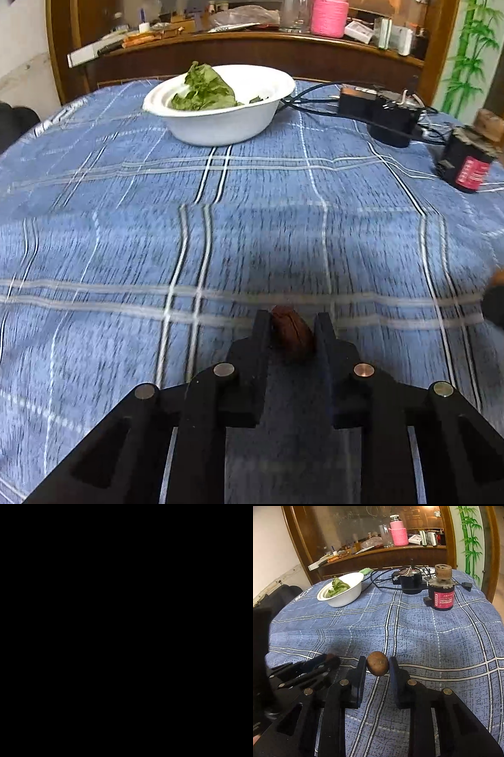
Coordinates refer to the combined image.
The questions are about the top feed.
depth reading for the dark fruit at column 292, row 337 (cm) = 11
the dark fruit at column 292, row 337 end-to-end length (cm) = 3
